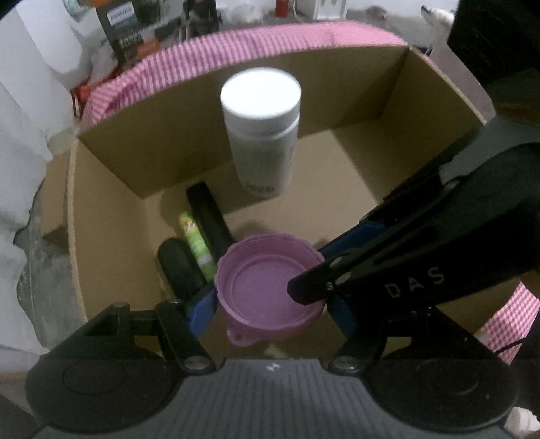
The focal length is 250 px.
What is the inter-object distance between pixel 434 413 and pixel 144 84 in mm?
412

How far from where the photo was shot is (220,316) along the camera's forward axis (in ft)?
0.673

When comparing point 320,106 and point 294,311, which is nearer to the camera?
point 294,311

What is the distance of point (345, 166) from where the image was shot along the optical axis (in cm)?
25.0

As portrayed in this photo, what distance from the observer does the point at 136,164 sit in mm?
200

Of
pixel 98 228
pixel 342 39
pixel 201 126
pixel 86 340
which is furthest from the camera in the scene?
pixel 342 39

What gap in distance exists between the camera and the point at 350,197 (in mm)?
238

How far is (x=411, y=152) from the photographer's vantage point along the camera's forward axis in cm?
25.0

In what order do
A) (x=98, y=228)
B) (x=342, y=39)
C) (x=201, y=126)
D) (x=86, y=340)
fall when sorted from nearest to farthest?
1. (x=86, y=340)
2. (x=98, y=228)
3. (x=201, y=126)
4. (x=342, y=39)

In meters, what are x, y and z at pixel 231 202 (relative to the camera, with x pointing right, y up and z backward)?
(-0.036, 0.035, -0.237)

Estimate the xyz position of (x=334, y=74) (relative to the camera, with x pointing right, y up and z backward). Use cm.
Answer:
(5.8, 15.0, -19.5)

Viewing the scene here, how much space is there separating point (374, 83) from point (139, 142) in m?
0.232

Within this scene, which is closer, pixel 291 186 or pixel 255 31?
pixel 291 186

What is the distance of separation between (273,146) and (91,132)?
13.8 cm

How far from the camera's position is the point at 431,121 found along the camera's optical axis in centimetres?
20.2

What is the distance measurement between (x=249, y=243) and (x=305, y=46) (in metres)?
0.334

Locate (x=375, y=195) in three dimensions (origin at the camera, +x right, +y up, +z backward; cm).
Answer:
(10.3, 4.4, -23.8)

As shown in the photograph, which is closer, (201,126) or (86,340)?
(86,340)

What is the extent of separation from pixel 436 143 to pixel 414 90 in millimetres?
59

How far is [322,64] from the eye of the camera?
18.0 cm

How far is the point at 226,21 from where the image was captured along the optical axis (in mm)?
1079

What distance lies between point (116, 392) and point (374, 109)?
1.056 feet

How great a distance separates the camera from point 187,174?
242mm
